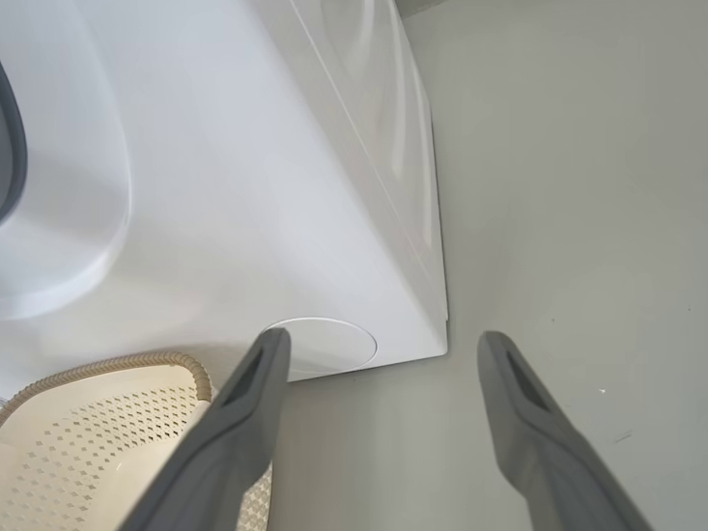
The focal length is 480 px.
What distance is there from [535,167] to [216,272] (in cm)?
39.4

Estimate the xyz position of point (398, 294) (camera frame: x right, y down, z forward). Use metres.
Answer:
(0.035, 0.022, 0.365)

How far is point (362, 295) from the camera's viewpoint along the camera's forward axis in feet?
1.213

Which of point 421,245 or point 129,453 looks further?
point 129,453

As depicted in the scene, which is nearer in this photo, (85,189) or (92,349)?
(85,189)

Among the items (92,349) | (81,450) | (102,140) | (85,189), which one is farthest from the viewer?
(81,450)

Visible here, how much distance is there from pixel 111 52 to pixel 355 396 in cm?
36.9

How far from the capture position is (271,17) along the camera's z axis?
8.38 inches

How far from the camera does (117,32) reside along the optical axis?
0.677 ft

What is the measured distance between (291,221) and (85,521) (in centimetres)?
45.9

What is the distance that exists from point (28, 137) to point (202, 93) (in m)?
0.128

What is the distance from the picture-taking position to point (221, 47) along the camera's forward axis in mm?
211

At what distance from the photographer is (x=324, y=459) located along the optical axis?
0.458 meters

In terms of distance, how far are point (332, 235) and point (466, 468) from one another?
0.770 ft

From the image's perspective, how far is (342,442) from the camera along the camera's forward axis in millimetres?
458

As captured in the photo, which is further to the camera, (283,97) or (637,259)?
(637,259)

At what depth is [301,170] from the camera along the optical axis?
10.53 inches

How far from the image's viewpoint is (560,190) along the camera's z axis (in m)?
0.517

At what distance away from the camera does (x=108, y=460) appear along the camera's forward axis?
0.554m

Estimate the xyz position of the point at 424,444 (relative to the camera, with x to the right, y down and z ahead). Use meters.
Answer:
(0.063, 0.160, 0.422)

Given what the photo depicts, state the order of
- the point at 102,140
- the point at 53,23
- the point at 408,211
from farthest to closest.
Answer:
1. the point at 408,211
2. the point at 102,140
3. the point at 53,23

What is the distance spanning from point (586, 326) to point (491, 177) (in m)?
0.228

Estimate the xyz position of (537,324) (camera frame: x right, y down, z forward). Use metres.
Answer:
(0.173, 0.056, 0.442)
